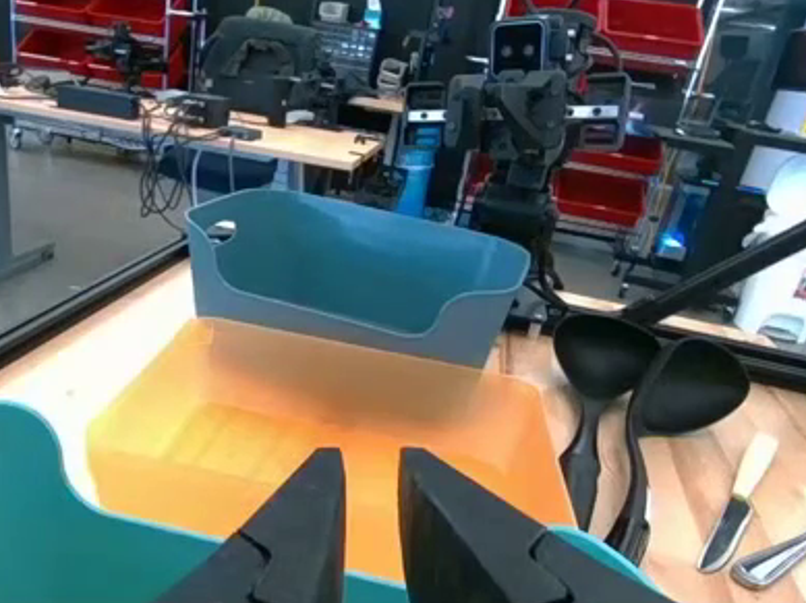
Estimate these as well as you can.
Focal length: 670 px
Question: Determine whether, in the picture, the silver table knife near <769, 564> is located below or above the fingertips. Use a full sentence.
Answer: The silver table knife near <769, 564> appears below the fingertips in the picture.

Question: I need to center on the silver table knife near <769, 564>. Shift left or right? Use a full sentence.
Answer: To reach the silver table knife near <769, 564>, the hand has to go right.

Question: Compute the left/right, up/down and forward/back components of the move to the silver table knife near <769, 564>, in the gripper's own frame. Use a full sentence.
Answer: Using the gripper's own axes, the move from the fingertips to the silver table knife near <769, 564> is 28.2 cm right, 20.9 cm down and 26.1 cm forward.

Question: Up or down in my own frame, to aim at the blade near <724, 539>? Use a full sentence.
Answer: In the wrist camera image, pointing straight at the blade near <724, 539> requires the gripper to move down.

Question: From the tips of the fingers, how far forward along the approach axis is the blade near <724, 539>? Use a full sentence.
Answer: In the pointing direction, the distance still to close between the jaws and the blade near <724, 539> is 28.4 cm.

